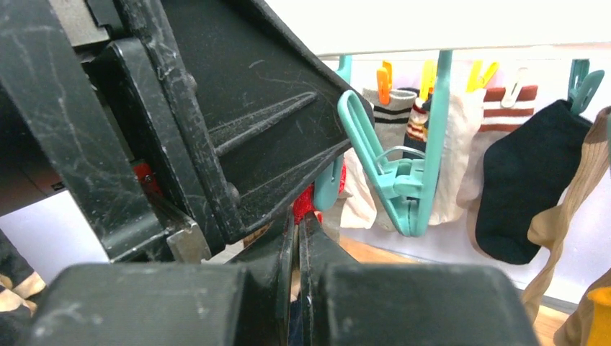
How far away from the viewer does the spot at pixel (386, 101) sit?
[A] 17.3 in
[B] 24.4 in
-> A
Give me the depth of the spot at pixel (587, 171).
[A] 12.3 in
[B] 6.1 in
[C] 8.7 in
[D] 4.3 in
-> A
Need depth of the spot at pixel (506, 128) from the camera.
[A] 23.0 in
[B] 15.7 in
[C] 10.7 in
-> B
How far does the camera sit from the spot at pixel (605, 209)?
[A] 17.9 in
[B] 10.2 in
[C] 5.8 in
[D] 3.3 in
-> A
